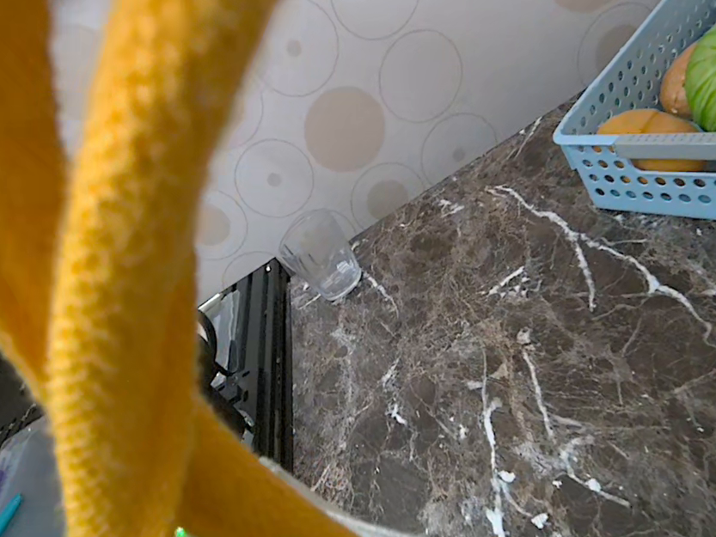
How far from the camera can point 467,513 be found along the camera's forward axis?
38.9cm

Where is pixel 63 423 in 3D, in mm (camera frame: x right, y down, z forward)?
(-36, 18, 70)

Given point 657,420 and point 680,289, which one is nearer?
point 657,420

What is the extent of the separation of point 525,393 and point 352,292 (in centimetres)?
27.0

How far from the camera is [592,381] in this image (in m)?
0.41

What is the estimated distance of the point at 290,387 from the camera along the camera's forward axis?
1.980 ft

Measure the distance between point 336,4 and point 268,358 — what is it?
0.39 m

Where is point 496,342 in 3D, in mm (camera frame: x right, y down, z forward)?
(117, 60, 485)

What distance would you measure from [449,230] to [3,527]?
662mm

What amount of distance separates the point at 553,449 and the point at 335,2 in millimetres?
516

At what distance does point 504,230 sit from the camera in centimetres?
58.4

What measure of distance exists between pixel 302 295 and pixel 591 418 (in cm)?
39.9

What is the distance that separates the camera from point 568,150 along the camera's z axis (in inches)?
19.35

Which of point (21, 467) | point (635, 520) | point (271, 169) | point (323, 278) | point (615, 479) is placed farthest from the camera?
point (21, 467)

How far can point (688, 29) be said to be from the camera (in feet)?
1.86

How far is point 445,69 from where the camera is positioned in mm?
723

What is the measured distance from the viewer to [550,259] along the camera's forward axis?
1.701 feet

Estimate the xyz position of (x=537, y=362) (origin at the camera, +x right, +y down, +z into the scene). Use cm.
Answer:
(14.0, 6.9, 44.7)

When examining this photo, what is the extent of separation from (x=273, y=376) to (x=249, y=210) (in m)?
0.25

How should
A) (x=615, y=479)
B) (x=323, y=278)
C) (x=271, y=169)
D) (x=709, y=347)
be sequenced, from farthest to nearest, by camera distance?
1. (x=271, y=169)
2. (x=323, y=278)
3. (x=709, y=347)
4. (x=615, y=479)

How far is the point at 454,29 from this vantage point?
2.302ft

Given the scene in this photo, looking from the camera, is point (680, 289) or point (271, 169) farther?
point (271, 169)

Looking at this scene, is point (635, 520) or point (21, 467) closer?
point (635, 520)
